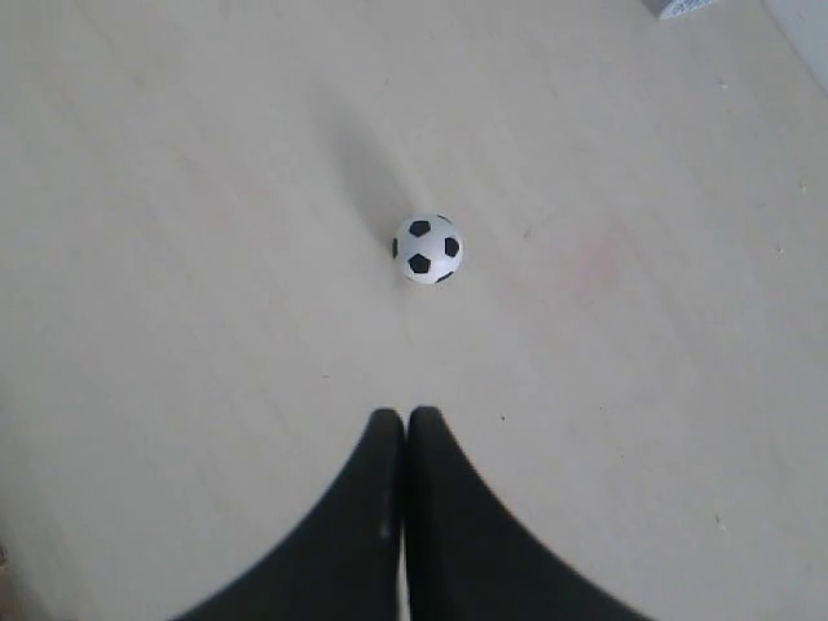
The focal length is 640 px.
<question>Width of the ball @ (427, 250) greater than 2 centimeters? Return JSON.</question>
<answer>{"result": true}</answer>
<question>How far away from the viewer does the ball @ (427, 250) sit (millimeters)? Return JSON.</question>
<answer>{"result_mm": 305}</answer>
